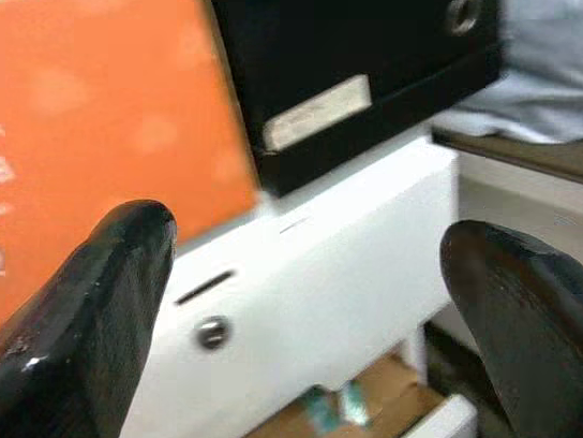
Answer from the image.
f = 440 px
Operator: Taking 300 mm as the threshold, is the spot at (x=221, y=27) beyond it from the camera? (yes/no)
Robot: no
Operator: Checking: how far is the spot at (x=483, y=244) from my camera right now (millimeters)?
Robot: About 84 mm.
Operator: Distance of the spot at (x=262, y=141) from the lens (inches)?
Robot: It's 9.8 in away.
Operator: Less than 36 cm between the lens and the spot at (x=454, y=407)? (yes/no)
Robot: no
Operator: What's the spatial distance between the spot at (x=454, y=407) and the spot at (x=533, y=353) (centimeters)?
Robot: About 47.8 cm.
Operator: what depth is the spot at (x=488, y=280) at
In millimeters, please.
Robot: Roughly 82 mm from the viewpoint.
